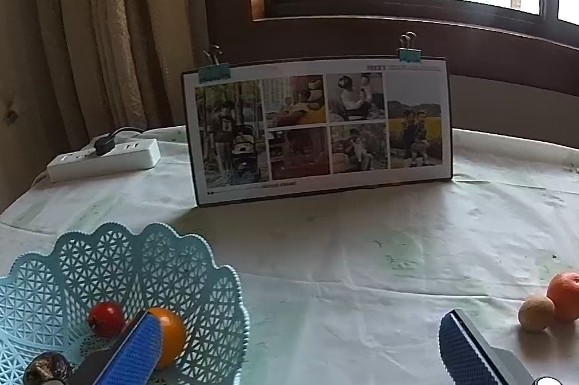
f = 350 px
Would a depth camera at this viewpoint give the red tomato at pixel (104, 318) a greater depth reading than the white power strip?
no
To centre the white power strip by trimming the frame, which side should I trim, left or right?
right
If a function returns true when its first argument is nearer the camera, does `check(the red tomato at pixel (104, 318), the white power strip)` return true?
yes
